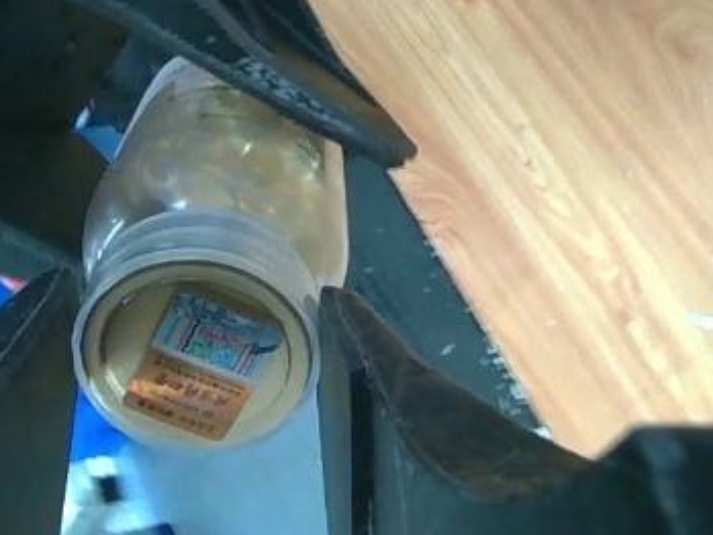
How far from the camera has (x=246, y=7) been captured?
6.84 inches

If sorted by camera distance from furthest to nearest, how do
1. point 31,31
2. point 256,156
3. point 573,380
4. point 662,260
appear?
point 573,380 → point 662,260 → point 31,31 → point 256,156

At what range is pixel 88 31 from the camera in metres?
0.197

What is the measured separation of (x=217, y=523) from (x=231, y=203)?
0.627 m

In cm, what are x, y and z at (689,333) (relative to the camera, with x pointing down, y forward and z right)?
(2.6, 39.1, 13.7)

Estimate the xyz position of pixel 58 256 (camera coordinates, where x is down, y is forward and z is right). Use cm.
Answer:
(-0.2, 17.9, -6.3)

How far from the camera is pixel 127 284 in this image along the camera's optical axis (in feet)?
0.427

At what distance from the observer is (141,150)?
0.158m

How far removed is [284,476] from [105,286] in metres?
0.528

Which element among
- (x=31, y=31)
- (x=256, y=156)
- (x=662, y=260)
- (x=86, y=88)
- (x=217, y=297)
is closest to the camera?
(x=217, y=297)

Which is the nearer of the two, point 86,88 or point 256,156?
point 256,156

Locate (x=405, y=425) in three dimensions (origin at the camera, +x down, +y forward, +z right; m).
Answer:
(0.015, 0.087, 0.004)

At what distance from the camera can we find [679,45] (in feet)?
1.249

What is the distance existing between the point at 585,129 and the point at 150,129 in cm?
29.6

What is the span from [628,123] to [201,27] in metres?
0.286

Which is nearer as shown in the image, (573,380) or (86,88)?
(86,88)

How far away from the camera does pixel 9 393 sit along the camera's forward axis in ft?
0.328

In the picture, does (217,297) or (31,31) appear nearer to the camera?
(217,297)

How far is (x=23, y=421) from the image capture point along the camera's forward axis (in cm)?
10.6

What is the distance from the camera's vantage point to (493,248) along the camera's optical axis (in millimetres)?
470

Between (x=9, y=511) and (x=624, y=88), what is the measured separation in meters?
0.356

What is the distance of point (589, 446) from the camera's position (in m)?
0.435

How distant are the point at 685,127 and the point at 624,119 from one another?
0.029m
